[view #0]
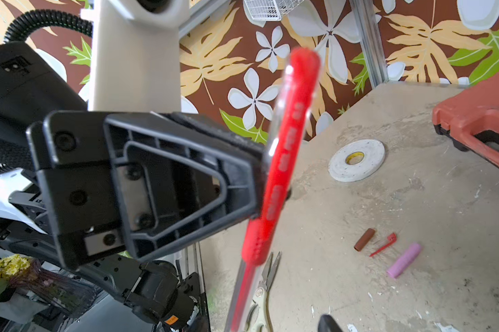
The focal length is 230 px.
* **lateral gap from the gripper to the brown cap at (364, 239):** right 0.176 m
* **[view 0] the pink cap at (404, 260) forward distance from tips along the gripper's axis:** 0.186 m
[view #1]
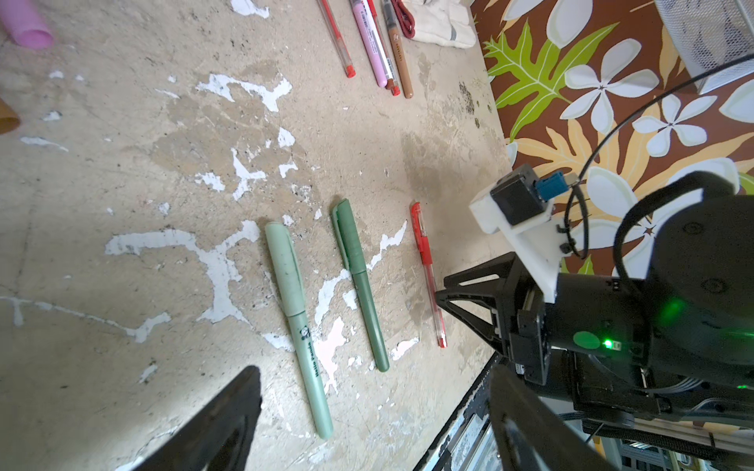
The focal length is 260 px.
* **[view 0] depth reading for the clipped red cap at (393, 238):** 0.359 m
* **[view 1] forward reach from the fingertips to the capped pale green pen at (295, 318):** 0.068 m
